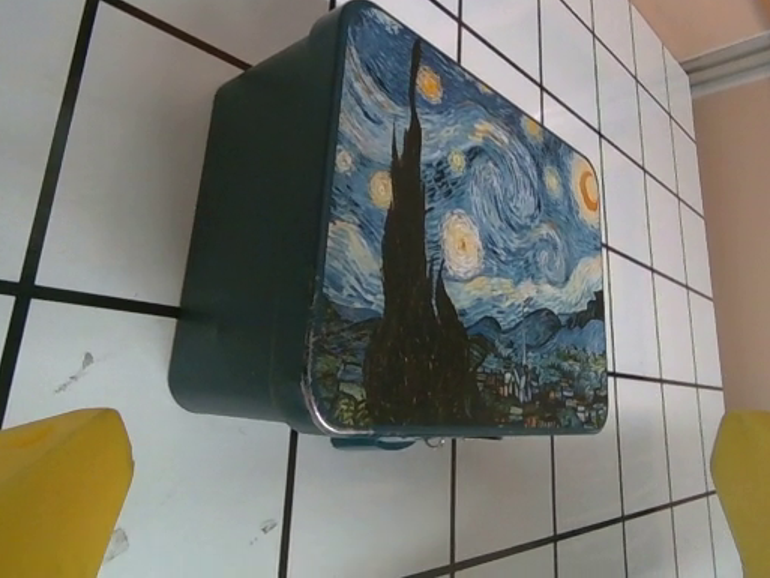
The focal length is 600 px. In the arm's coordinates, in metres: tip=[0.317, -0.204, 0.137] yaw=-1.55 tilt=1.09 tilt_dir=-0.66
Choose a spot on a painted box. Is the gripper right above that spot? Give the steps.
Painted box: pixel (394, 273)
Spot straight below the gripper: (82, 421)
Gap right in the image ≈ 0.050 m
Gap up in the image ≈ 0.042 m
Image right, in the arm's axes = (cos(yaw), sin(yaw)) = (cos(-1.55), sin(-1.55)) = (0.021, -1.000)
Image up, in the arm's axes = (-sin(yaw), cos(yaw)) = (1.000, 0.021)
Move = gap right × image right + gap up × image up = 0.050 × (0.021, -1.000) + 0.042 × (1.000, 0.021) = (0.043, -0.049) m
Goal = tip + move = (0.317, -0.204) + (0.043, -0.049) = (0.360, -0.253) m
Length of the move = √(0.043² + (-0.049)²) = 0.065 m
Lined up (within 0.02 m)? 0.065 ≥ 0.02, so no
